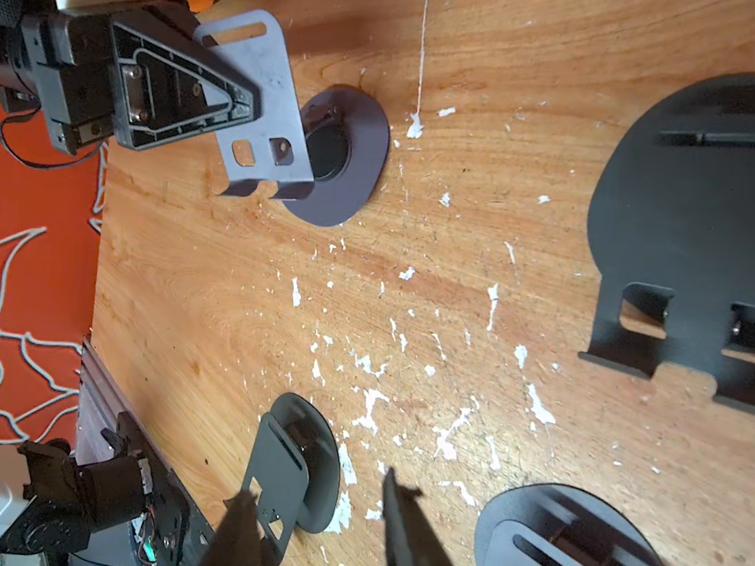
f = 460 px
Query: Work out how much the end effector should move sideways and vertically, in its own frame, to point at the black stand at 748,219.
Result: Right: 5.2 inches / up: 1.2 inches
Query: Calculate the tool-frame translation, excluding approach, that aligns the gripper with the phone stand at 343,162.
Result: Right: 0.5 inches / up: 0.1 inches
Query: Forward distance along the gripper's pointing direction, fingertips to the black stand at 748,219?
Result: 2.8 inches
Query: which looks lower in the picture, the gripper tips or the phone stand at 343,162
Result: The gripper tips
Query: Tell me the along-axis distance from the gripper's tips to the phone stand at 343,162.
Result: 8.8 inches
